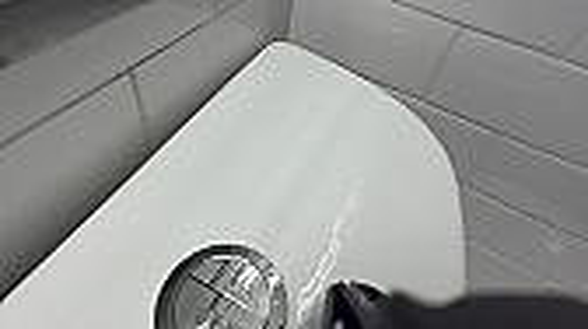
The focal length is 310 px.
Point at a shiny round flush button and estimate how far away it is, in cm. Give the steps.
Pixel: (222, 292)
Edge pixels: (166, 287), (285, 287)
Size in pixels = 285 - 166 = 119 px
Actual size: about 5.9 cm
Depth = focal length * actual size / size in pixels = 310 * 5.9 / 119 = 15.4 cm
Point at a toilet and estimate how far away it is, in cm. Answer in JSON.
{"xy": [292, 197], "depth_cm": 19.9}
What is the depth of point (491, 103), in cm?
29.6
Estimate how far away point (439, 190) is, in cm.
21.6
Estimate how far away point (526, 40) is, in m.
0.253
